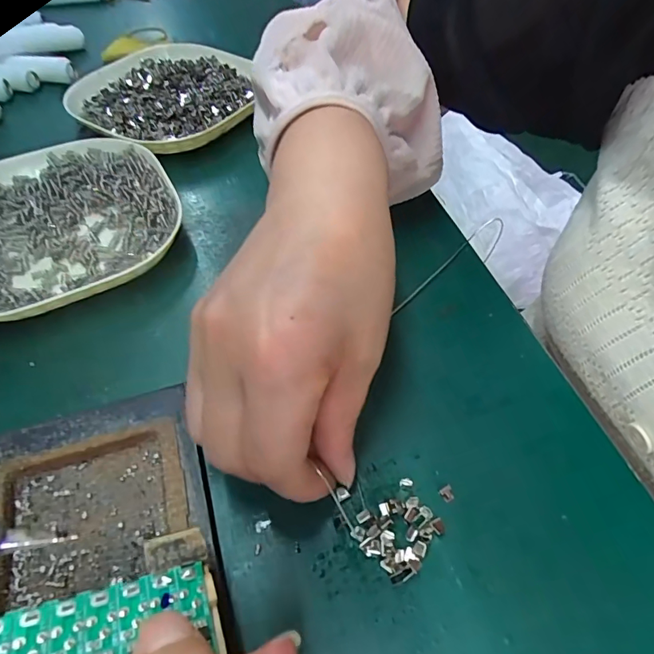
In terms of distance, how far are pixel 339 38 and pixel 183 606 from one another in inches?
9.74

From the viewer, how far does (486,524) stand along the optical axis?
178 millimetres

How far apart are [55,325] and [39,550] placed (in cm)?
11.4

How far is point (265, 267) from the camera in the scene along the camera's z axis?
0.492 feet

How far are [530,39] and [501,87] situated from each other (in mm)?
25

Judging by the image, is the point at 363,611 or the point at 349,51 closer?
the point at 363,611

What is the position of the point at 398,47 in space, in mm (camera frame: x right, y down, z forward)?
(38, -148, 234)

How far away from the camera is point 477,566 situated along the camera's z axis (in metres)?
0.170

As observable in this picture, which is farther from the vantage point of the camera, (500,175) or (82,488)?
(500,175)

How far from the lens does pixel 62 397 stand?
215 millimetres

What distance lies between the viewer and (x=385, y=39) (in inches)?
9.12

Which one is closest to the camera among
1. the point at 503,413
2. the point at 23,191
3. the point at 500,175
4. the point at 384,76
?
the point at 503,413

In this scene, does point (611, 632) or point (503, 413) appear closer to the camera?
point (611, 632)

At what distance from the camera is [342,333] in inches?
5.88

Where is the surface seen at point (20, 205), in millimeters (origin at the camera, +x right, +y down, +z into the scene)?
(-198, -78, 285)

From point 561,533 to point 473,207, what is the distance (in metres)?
0.625

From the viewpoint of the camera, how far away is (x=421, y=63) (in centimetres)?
23.7

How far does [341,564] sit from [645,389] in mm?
161

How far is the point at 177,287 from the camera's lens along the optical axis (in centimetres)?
25.6

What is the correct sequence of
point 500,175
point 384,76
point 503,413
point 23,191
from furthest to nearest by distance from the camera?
point 500,175, point 23,191, point 384,76, point 503,413

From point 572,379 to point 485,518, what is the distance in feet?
0.381

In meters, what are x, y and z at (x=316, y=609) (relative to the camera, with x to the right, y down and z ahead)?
(-0.004, 0.104, 0.163)

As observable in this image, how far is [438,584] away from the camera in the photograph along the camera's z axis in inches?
6.55
